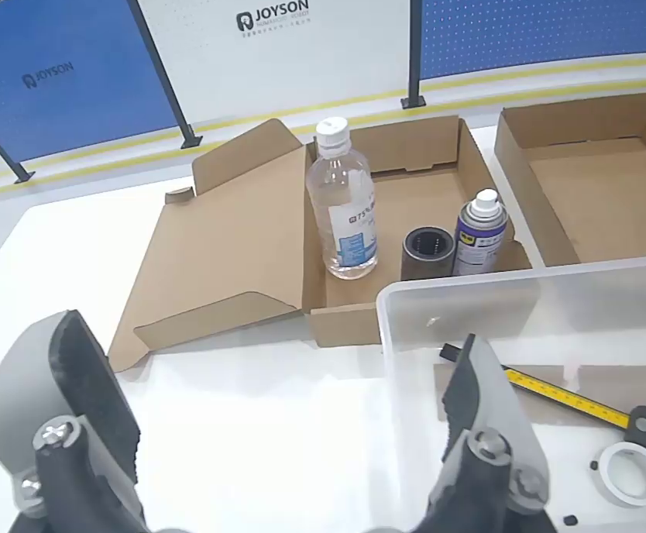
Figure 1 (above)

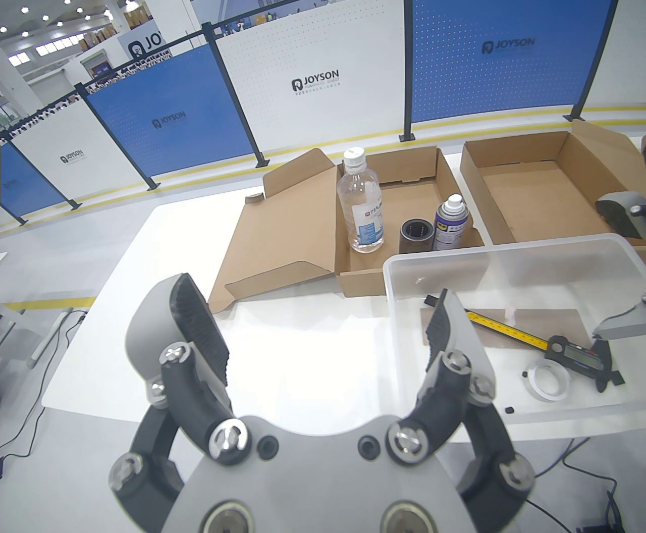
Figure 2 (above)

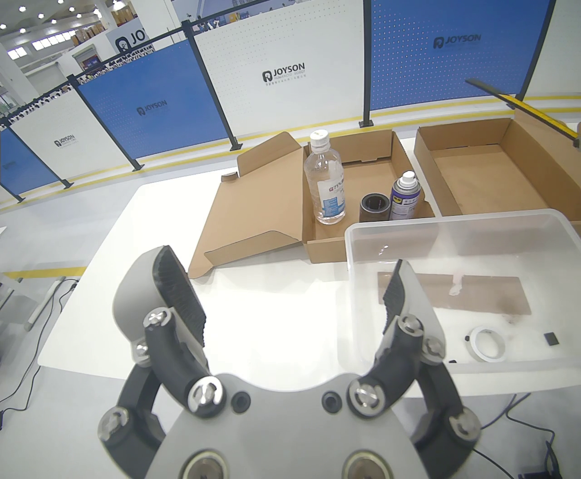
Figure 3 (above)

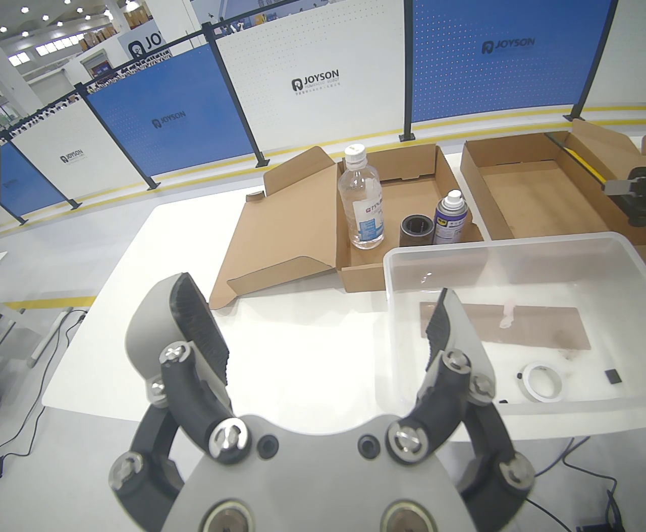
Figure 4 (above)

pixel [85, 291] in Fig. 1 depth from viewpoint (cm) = 52.3
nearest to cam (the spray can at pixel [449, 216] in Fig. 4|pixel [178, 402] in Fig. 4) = pixel [178, 402] in Fig. 4
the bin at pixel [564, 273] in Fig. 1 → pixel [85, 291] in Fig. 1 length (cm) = 59.2
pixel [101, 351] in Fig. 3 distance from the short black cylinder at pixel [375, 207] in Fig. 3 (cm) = 59.9
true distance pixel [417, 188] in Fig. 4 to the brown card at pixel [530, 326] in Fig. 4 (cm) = 34.6
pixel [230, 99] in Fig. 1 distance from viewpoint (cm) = 251.3
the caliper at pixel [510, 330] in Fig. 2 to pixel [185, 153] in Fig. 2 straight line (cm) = 325.3
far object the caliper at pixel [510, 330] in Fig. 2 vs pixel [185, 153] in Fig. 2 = pixel [185, 153] in Fig. 2
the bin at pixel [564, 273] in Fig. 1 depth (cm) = 32.0
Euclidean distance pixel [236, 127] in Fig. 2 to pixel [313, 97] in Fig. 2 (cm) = 83.3
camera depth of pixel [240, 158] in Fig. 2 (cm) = 266.0
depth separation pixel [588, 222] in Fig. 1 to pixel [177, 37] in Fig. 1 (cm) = 175.6
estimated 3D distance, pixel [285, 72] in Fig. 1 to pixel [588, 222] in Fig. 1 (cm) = 230.0
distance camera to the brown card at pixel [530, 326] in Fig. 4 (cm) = 31.8
